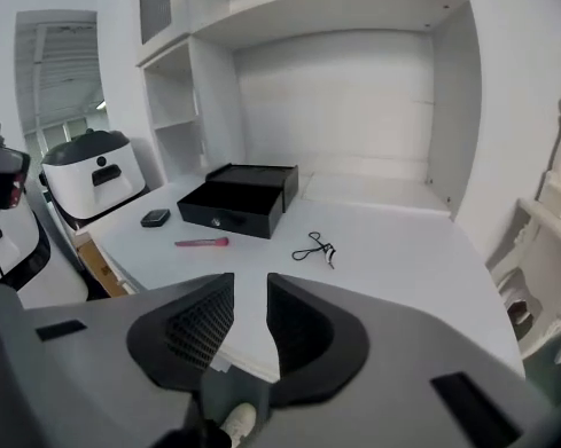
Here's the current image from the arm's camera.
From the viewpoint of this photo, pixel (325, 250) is thirty-two centimetres away.
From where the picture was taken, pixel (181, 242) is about thirty-two centimetres away.
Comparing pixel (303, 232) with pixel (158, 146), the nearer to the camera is pixel (303, 232).
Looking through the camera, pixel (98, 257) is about forty-seven centimetres away.
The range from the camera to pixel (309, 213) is forty-two centimetres.
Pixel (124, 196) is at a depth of seventy-two centimetres.
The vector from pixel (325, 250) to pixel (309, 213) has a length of twelve centimetres.
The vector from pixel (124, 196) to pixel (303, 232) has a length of ninety-eight centimetres.
